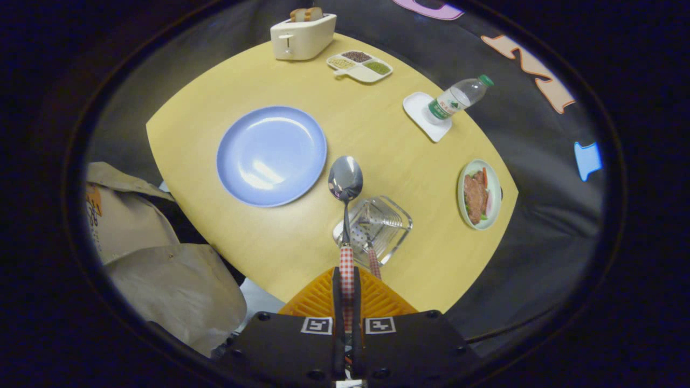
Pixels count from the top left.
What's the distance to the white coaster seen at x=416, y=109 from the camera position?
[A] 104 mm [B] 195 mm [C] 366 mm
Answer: [C] 366 mm
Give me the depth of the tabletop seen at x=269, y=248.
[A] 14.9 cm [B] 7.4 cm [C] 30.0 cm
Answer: [C] 30.0 cm
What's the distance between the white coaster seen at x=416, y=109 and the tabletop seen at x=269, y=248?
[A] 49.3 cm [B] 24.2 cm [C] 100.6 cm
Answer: [A] 49.3 cm
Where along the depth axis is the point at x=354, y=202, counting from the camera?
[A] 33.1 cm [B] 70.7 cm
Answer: [A] 33.1 cm
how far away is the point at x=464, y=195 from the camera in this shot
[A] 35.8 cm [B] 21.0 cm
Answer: [A] 35.8 cm
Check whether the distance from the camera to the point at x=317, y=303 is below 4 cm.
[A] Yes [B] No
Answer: [B] No
